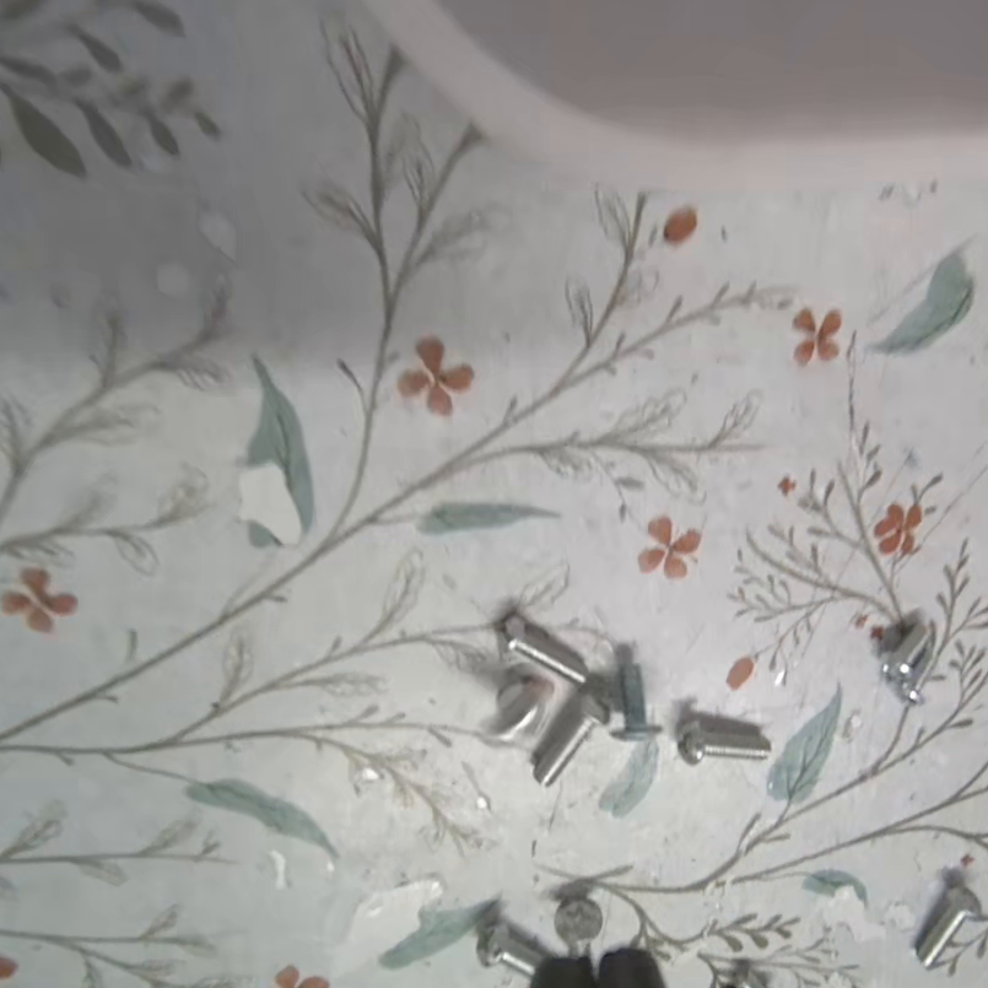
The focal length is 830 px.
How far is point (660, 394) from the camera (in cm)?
17.5
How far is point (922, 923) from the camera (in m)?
0.229
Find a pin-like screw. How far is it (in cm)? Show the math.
Location: (533, 644)
Opposite edges: (500, 626), (586, 679)
Apparent size = √((586 - 500)² + (679 - 626)²) = 101 px
Actual size ≈ 2.3 cm
Distance = focal length × actual size / apparent size = 830 × 2.3 / 101 = 18.9 cm
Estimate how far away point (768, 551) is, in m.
0.190
